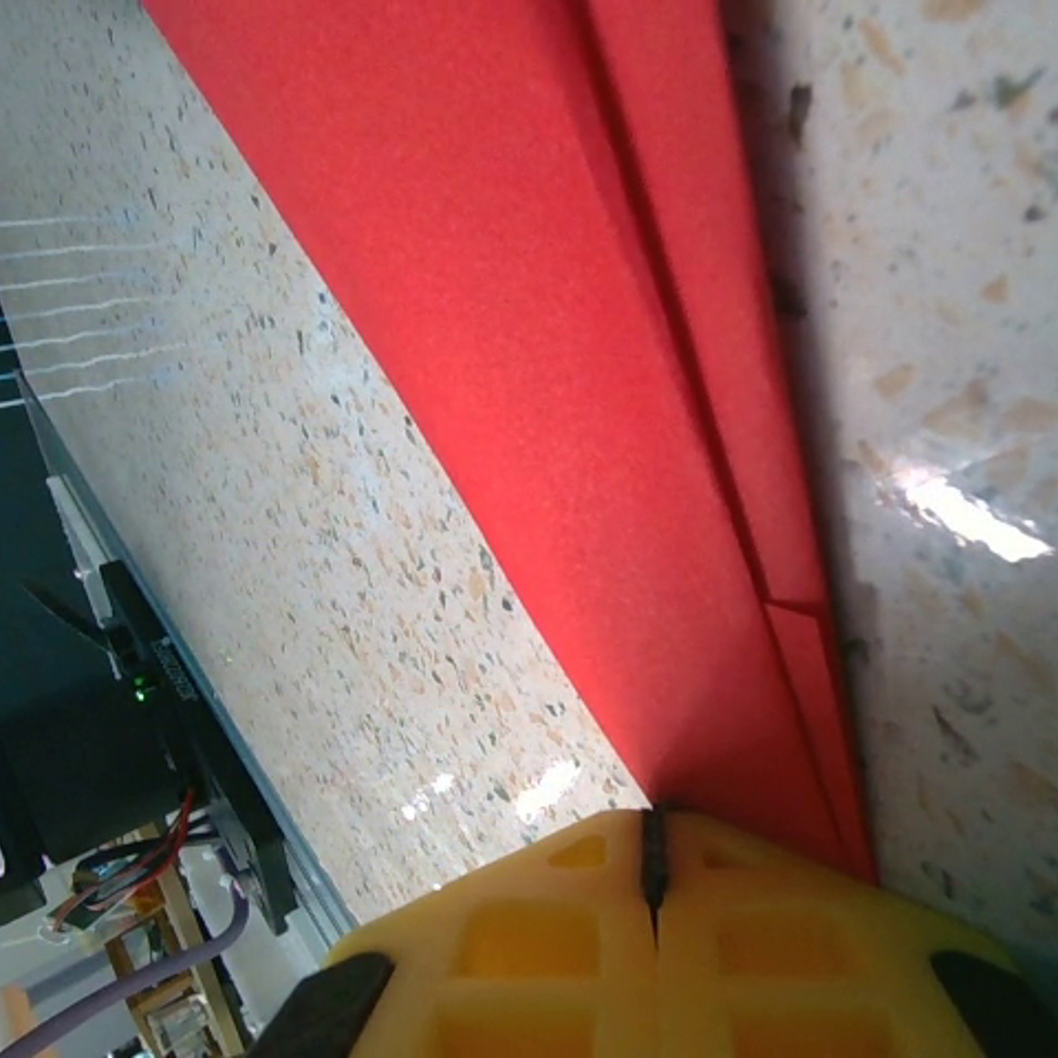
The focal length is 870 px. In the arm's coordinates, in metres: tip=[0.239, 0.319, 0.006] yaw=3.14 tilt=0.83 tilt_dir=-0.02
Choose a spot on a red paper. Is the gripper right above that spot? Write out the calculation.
Red paper: pixel (510, 181)
Where the gripper would land: (684, 842)
Gap right in the image ≈ -0.009 m
Gap up in the image ≈ 0.067 m
Image right, in the arm's axes = (cos(yaw), sin(yaw)) = (cos(3.14), sin(3.14)) = (-1.000, 0.002)
Image up, in the arm's axes = (-sin(yaw), cos(yaw)) = (-0.002, -1.000)
Move = gap right · image right + gap up · image up = -0.009 · (-1.000, 0.002) + 0.067 · (-0.002, -1.000) = (0.009, -0.067) m
Target = tip + move = (0.239, 0.319) + (0.009, -0.067) = (0.248, 0.252) m
Distance to move = √(0.009² + (-0.067)²) = 0.068 m
Lined up (within 0.02 m)? 0.068 ≥ 0.02, so no
